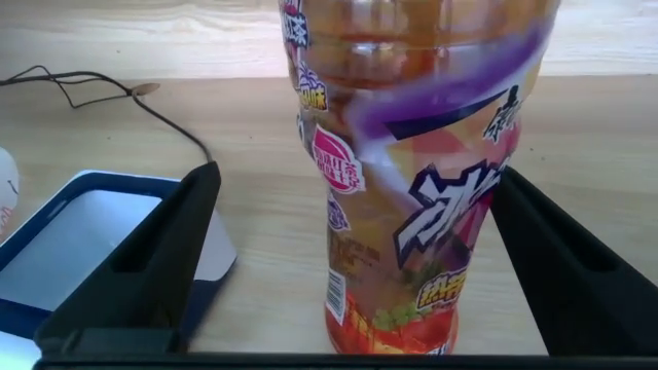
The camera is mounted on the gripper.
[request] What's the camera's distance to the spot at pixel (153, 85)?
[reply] 0.451 meters
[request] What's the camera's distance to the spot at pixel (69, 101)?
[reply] 0.441 meters
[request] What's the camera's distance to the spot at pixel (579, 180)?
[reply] 0.232 meters
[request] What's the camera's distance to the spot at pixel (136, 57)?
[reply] 0.456 meters
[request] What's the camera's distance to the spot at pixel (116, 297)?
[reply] 0.065 meters
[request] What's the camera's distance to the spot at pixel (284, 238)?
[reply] 0.222 meters
